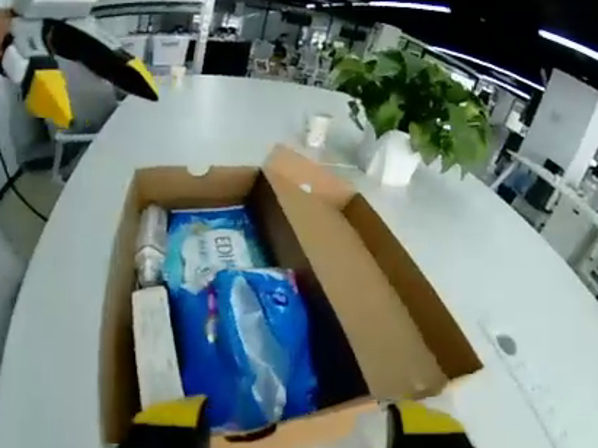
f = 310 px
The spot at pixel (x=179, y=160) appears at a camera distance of 54 centimetres.
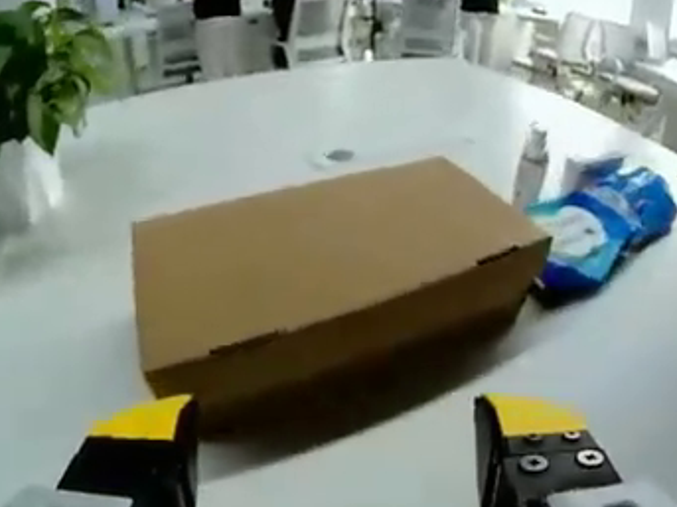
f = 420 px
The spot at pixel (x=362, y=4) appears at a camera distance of 381 centimetres.
